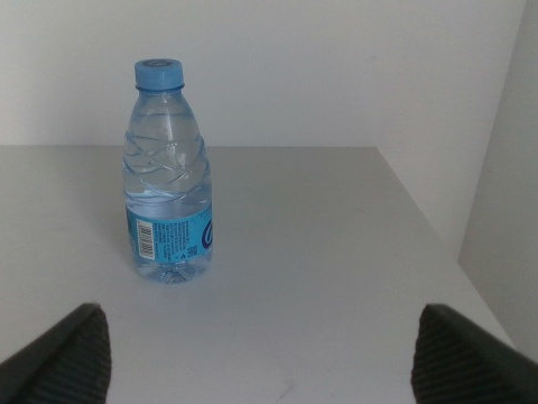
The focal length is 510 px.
Prompt: What's the range from the camera to the bottle? I need it in inches.
Response: approx. 14.0 inches

Prompt: Looking at the image, how far left or right of the fingertips is the bottle? I need it in inches.
Response: 2.3 inches to the left

